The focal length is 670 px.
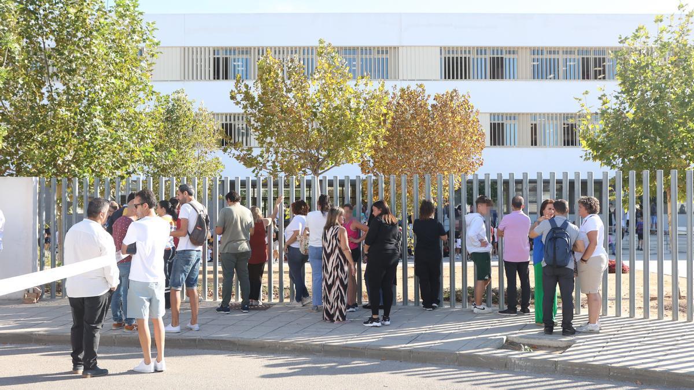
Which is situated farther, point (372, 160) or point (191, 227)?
point (372, 160)

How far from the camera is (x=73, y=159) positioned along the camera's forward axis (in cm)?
1294

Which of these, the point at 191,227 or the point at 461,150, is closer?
the point at 191,227

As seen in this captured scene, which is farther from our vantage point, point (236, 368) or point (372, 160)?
point (372, 160)

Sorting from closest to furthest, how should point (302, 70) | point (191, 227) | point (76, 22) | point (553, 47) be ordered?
point (191, 227), point (76, 22), point (302, 70), point (553, 47)

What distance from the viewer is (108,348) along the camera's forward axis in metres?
8.30

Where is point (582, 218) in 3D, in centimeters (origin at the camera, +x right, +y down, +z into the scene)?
(313, 31, 888)

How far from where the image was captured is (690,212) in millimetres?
9344

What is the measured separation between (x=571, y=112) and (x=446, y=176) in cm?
1596

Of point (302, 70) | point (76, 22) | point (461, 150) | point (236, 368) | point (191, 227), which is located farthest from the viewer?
point (461, 150)

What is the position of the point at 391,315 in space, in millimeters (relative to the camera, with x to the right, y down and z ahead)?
(668, 1794, 9984)

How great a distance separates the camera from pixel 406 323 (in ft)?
30.4

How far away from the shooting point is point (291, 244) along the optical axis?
10578 mm

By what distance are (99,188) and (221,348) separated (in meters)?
5.52

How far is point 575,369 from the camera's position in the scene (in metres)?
6.96

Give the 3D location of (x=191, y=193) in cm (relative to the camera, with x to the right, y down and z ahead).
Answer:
(-209, -2, 899)

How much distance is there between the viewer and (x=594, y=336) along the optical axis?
8.29 m

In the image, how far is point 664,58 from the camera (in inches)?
575

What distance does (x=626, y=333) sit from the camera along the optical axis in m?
8.46

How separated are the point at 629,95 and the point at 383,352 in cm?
819

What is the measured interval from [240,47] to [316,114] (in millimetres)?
18258

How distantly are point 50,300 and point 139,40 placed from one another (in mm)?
5499

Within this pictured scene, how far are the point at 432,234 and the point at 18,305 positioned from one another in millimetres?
6883
